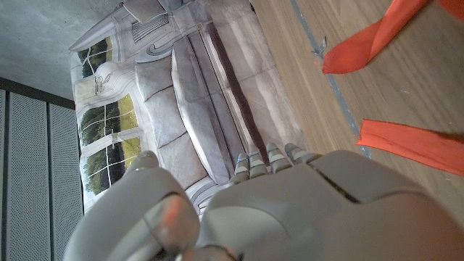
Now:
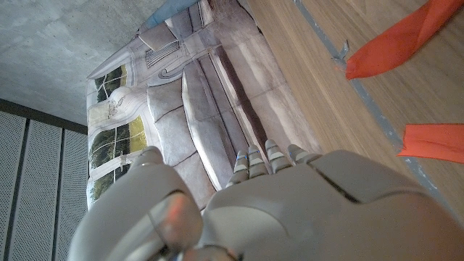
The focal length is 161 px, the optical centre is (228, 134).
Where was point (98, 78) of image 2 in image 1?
[81, 51]
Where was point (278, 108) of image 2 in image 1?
[265, 92]
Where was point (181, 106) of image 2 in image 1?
[171, 85]
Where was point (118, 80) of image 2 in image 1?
[104, 54]
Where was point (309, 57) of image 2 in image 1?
[295, 46]
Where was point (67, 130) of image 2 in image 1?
[51, 105]
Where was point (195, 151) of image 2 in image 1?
[185, 132]
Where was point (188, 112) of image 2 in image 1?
[178, 92]
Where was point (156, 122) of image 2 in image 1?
[146, 101]
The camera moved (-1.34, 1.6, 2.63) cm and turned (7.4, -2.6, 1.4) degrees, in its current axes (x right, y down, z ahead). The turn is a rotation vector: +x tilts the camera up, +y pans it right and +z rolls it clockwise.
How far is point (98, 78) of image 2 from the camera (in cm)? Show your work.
In image 1: (81, 51)
Lens distortion: small, but non-square pixels can throw off triangulation
Depth ≈ 87.2 cm
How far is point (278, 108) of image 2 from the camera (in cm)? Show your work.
In image 1: (265, 92)
Lens distortion: small
With the camera's turn undone = (265, 92) rotated by (-7.4, 2.6, -1.4) degrees = (271, 112)
Shift in x = 271 - 278 = -7 px, too small to triangulate
Depth ≈ 55.3 cm
